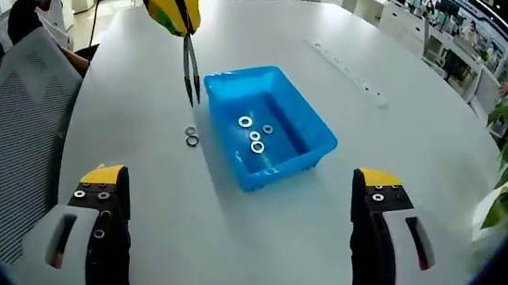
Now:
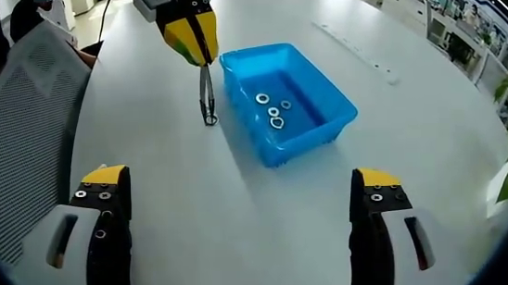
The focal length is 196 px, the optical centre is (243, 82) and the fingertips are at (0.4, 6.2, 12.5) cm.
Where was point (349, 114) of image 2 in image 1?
[329, 144]
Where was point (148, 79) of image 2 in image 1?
[138, 90]
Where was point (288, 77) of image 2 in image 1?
[273, 100]
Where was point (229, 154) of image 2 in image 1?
[208, 177]
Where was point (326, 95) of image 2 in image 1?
[309, 123]
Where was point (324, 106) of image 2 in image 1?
[306, 133]
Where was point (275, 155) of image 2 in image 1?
[251, 183]
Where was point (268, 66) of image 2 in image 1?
[253, 88]
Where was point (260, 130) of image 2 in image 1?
[239, 156]
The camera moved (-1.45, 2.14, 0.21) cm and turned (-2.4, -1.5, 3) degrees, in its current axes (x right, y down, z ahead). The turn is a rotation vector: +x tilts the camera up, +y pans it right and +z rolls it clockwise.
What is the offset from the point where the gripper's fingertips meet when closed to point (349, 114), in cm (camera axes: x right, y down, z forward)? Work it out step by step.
Match in image 1: (329, 144)
Lens distortion: too large to triangulate
Estimated depth ≈ 19.8 cm
Right of the camera ≈ 12.0 cm
Down from the camera ≈ 3.6 cm
Offset = (right, down, depth) - fingertips = (12.0, 3.6, 19.8) - (0.4, 6.2, 12.5) = (11.6, -2.6, 7.3) cm
If I closed now, would that point be between the fingertips? no
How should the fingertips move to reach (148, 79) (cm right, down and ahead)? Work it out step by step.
Match in image 1: (138, 90)
Lens distortion: too large to triangulate
Estimated depth ≈ 30.9 cm
Right of the camera ≈ -16.2 cm
Down from the camera ≈ -0.6 cm
Offset = (right, down, depth) - fingertips = (-16.2, -0.6, 30.9) - (0.4, 6.2, 12.5) = (-16.6, -6.8, 18.4) cm
If I closed now, would that point be between the fingertips? no
